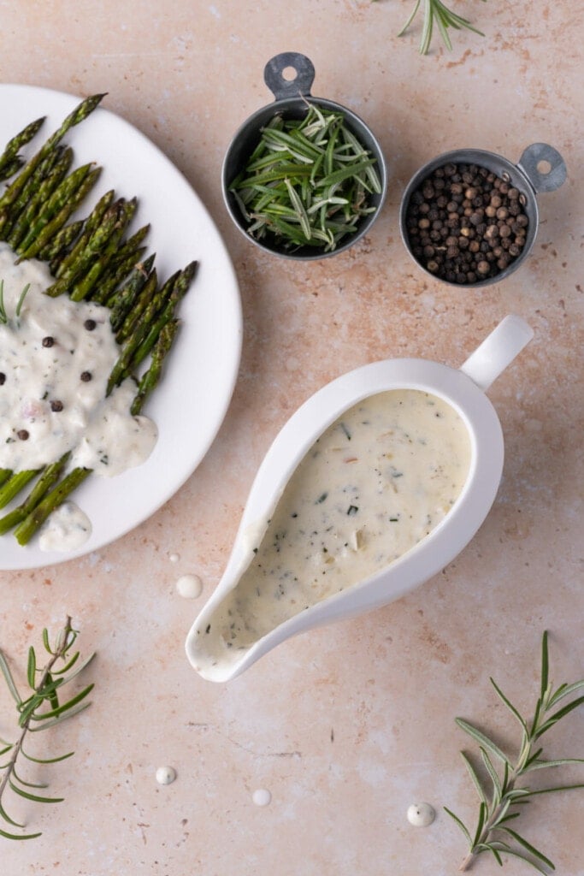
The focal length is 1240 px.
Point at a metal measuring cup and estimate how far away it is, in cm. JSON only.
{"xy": [295, 109], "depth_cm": 57.0}
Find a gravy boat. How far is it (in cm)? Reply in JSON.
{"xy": [425, 549], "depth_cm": 50.0}
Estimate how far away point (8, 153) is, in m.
0.580
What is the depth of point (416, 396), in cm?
51.6
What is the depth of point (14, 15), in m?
0.599
